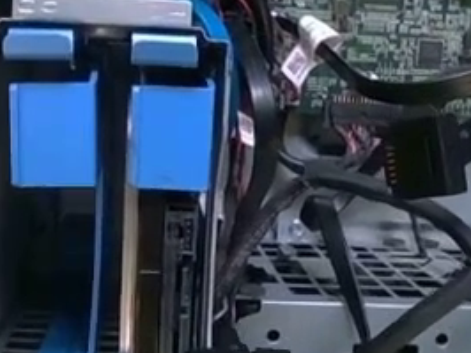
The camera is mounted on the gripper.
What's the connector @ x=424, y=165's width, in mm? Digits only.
14

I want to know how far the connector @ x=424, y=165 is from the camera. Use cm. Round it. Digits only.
12

